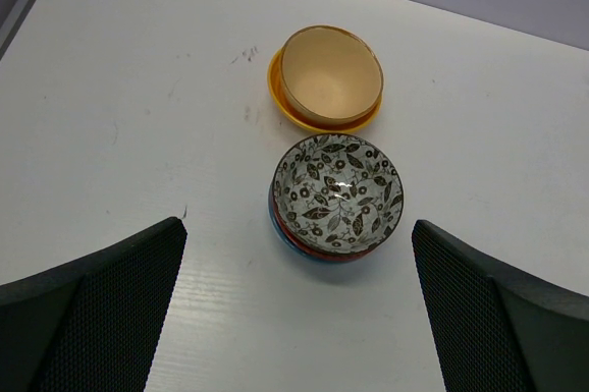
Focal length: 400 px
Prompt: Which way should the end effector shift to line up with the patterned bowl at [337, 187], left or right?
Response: right

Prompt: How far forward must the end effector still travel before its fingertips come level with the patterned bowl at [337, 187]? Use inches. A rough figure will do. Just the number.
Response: 7

